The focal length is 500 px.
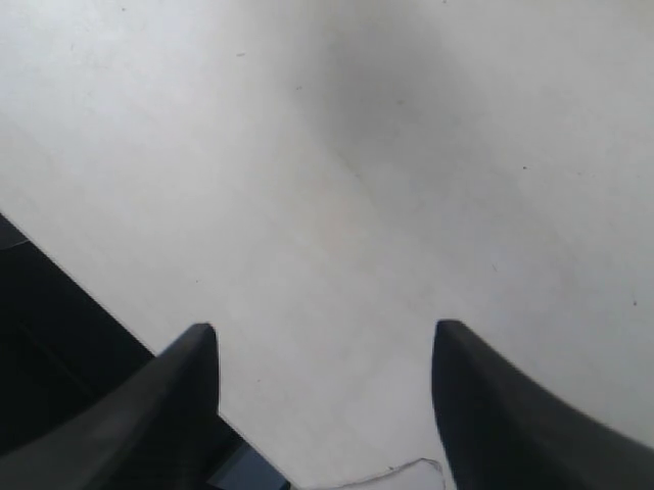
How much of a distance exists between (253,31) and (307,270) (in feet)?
0.485

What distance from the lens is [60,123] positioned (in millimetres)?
302

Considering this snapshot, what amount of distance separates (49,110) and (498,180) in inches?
10.52

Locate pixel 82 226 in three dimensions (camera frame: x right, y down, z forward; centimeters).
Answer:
(-14.1, 0.1, 29.3)

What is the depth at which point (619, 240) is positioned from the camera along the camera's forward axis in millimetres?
284

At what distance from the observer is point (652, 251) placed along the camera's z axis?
283mm

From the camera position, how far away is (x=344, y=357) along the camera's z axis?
28.0 centimetres

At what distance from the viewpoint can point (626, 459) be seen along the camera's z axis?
0.213 feet

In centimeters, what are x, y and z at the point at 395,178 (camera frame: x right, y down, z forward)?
(4.1, -2.6, 29.2)

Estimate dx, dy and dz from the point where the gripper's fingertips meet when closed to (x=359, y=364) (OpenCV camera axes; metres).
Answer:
(0.019, 0.046, 0.159)

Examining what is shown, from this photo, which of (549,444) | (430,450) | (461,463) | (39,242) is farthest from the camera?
(39,242)

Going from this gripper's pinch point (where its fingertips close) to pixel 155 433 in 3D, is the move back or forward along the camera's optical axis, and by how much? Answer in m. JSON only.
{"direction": "back", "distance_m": 0.040}

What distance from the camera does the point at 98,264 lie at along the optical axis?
0.290 meters

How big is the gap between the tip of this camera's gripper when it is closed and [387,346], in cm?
16.7

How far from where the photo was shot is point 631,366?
275mm

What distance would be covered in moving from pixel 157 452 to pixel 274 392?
0.205 metres

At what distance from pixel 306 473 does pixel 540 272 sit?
0.169 m

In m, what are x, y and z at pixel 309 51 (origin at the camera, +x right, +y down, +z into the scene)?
(-0.010, -0.103, 0.303)

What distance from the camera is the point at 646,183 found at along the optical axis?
11.33 inches

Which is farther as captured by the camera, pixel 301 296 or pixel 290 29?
pixel 290 29

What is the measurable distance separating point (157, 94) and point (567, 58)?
243mm

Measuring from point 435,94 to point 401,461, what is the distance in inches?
8.16

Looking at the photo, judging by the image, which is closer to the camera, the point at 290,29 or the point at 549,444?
the point at 549,444

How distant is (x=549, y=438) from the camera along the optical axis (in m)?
0.071

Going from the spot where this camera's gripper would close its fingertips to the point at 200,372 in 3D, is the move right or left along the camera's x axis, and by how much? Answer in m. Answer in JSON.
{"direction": "left", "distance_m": 0.025}

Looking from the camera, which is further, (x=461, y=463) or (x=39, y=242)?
(x=39, y=242)

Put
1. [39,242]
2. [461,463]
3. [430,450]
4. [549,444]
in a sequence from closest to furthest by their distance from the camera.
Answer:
[549,444]
[461,463]
[430,450]
[39,242]
